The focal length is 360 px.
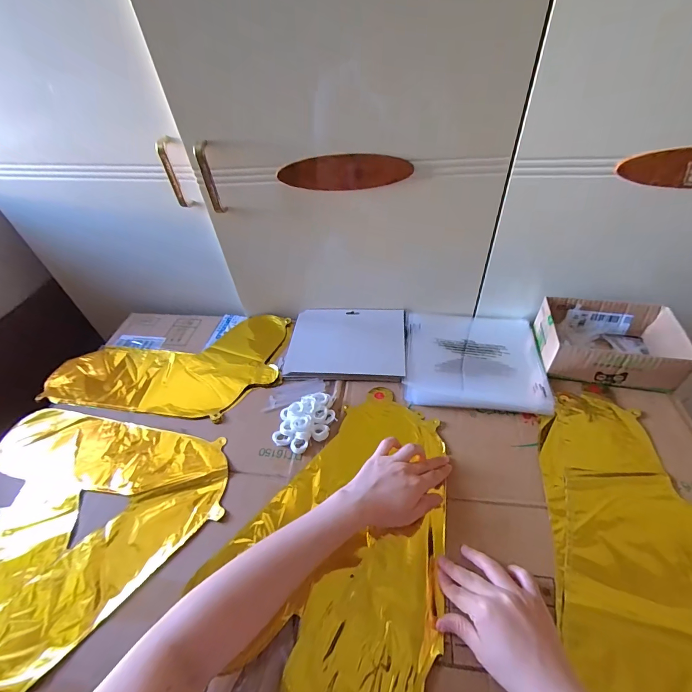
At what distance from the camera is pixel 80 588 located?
16.13 inches

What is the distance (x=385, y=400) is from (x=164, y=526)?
0.344 metres

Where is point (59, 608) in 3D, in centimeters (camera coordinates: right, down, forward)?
(-31.9, 29.2, 39.5)

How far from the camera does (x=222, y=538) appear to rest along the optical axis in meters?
0.434

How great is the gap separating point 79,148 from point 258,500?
127.7 cm

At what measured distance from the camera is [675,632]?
350 millimetres

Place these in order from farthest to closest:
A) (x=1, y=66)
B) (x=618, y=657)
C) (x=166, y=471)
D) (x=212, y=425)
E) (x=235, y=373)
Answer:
(x=1, y=66) → (x=235, y=373) → (x=212, y=425) → (x=166, y=471) → (x=618, y=657)

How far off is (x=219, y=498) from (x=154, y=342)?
0.378 m

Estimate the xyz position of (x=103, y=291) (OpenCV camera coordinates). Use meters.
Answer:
(-0.688, -0.156, 1.009)

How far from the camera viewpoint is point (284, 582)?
13.52 inches

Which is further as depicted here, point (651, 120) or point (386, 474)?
point (651, 120)

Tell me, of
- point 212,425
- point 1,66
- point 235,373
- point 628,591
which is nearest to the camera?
point 628,591

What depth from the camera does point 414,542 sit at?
416 millimetres

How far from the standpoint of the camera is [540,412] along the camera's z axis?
0.522 metres

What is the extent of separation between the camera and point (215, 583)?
33.0 cm

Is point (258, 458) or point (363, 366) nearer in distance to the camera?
point (258, 458)

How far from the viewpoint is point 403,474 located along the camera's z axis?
0.429 metres

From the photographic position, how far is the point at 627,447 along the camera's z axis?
478mm

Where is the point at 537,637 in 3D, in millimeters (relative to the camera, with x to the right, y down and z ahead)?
(166, 252, 307)

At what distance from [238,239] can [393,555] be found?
1.862ft

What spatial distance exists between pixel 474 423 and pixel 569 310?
0.270 m

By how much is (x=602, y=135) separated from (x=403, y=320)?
0.449 m

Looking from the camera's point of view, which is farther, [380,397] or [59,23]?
[59,23]
